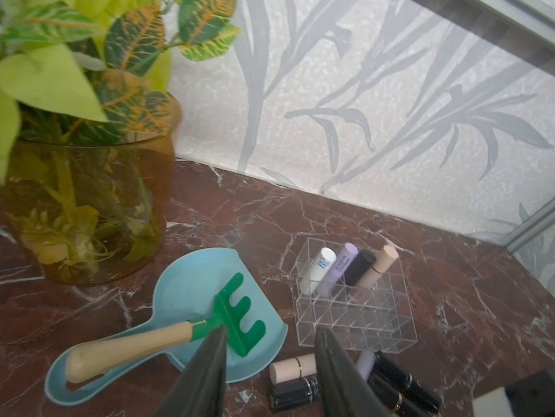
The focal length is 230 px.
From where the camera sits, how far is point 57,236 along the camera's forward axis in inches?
8.21

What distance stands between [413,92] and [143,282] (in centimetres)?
54.7

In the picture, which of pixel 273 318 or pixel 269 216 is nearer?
pixel 273 318

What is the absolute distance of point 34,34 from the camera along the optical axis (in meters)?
0.098

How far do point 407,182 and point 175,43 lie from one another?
573 millimetres

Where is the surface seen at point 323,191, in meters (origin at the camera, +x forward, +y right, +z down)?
(0.580, 0.113, -0.040)

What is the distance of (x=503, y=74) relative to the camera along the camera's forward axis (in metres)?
0.455

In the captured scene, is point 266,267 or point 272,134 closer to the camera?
point 266,267

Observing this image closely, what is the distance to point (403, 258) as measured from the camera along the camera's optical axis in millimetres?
475

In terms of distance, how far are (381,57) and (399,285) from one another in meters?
0.379

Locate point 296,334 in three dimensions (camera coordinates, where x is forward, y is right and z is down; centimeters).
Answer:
(28.5, 2.3, 14.4)

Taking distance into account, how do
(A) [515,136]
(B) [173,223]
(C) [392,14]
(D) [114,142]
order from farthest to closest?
(A) [515,136] > (C) [392,14] > (B) [173,223] > (D) [114,142]

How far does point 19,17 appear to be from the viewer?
0.337ft

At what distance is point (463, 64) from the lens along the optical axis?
0.440 metres

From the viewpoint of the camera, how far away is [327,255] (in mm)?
272

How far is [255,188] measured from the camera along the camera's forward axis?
0.474 metres

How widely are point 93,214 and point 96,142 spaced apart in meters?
0.085

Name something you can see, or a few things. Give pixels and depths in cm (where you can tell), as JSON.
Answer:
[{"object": "green toy rake", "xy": [238, 314], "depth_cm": 25.6}, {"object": "organizer", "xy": [352, 314]}, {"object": "white lipstick", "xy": [321, 269], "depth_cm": 27.7}, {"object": "blue dustpan", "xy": [189, 281], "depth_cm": 28.2}]
